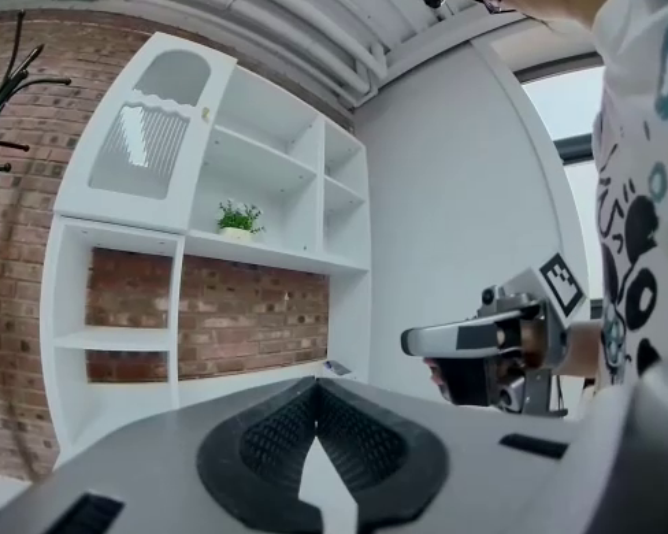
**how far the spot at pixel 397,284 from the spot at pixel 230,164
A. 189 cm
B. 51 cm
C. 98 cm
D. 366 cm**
C

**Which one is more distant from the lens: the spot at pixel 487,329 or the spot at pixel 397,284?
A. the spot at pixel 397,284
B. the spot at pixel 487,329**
A

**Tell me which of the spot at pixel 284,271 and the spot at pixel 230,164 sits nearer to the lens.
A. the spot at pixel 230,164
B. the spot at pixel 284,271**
A

